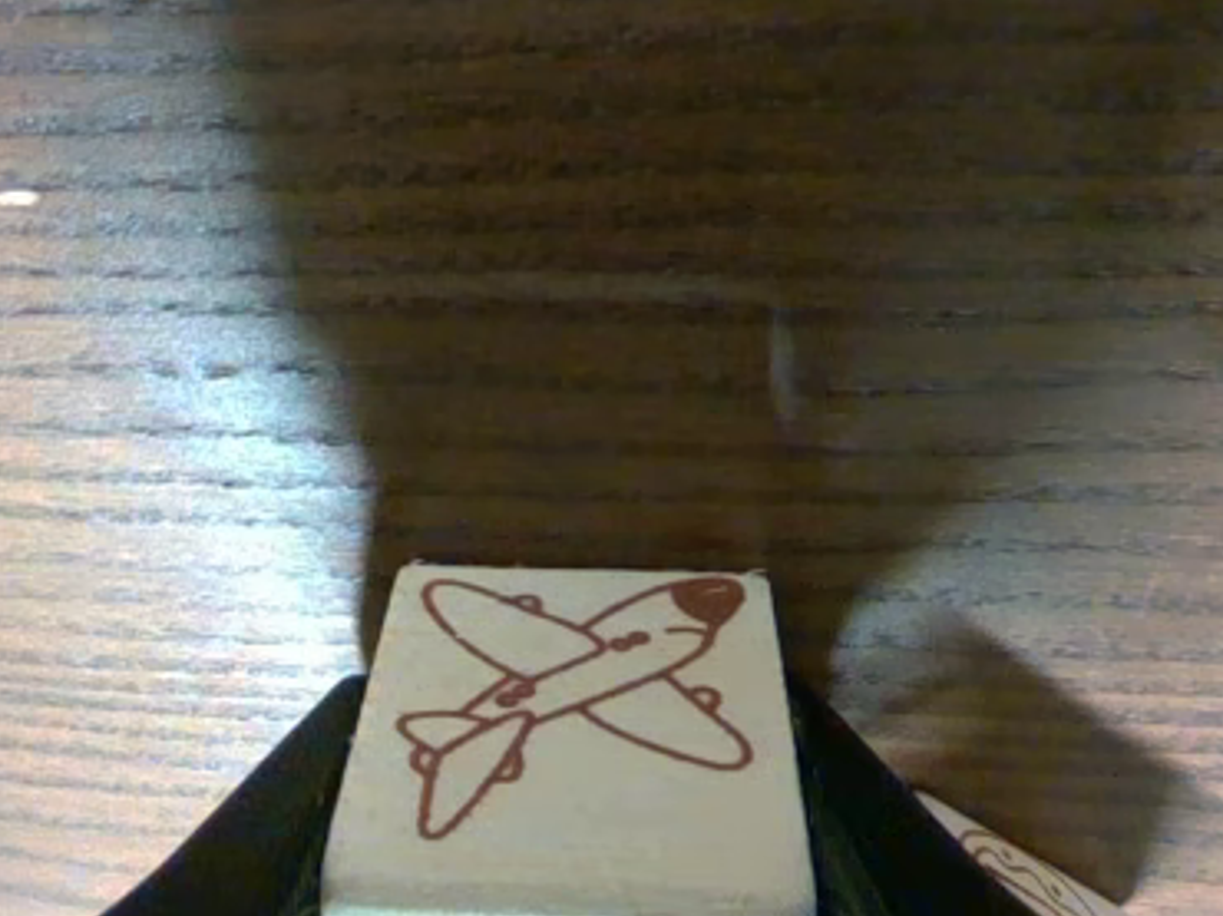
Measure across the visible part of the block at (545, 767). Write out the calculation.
True size ≈ 3.0 cm
Opposite edges: (348, 767), (794, 767)
Apparent size = 794 − 348 = 446 px
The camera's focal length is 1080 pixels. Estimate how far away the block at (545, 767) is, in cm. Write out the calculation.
Depth = focal length × true size / apparent size = 1080 × 3.0 / 446 = 7.3 cm
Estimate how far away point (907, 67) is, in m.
0.06
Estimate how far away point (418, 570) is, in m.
0.09
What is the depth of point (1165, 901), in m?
0.10
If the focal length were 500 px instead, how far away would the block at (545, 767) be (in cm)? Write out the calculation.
Depth = focal length × true size / apparent size = 500 × 3.0 / 446 = 3.4 cm
